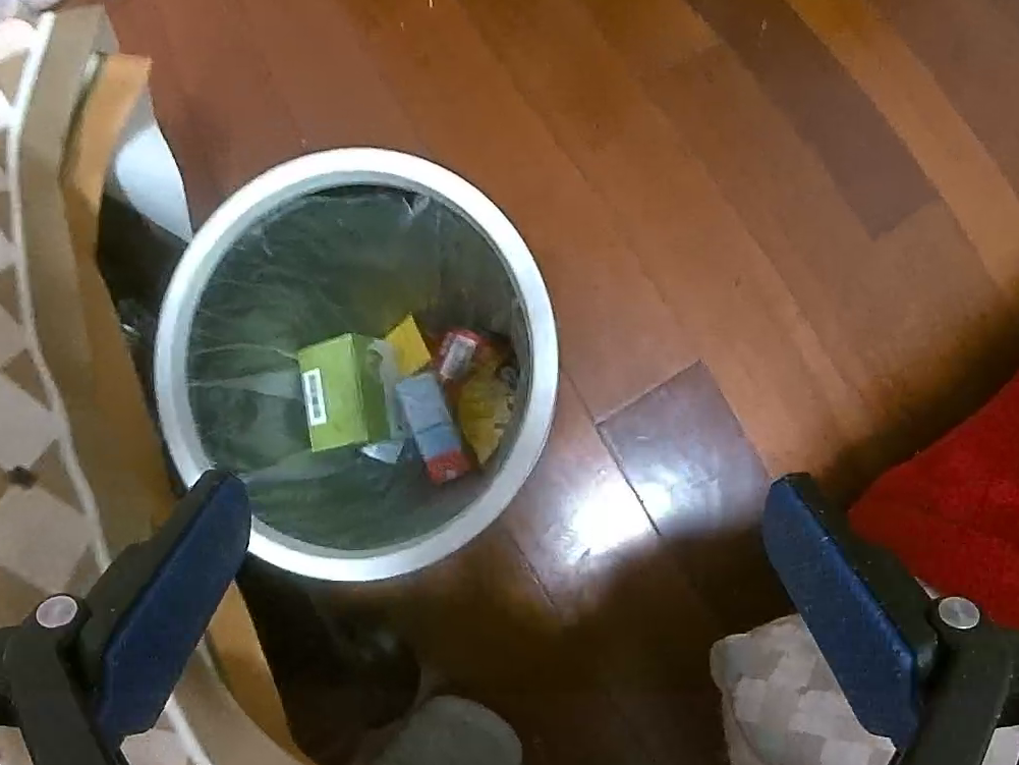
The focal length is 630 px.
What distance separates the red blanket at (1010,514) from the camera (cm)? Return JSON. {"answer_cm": 28.4}
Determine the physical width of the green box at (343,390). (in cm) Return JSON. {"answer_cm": 6.6}
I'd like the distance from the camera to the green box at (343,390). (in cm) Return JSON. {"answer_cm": 48.4}
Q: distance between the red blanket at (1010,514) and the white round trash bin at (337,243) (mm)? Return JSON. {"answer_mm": 496}
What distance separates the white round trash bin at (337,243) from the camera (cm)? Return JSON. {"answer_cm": 43.7}
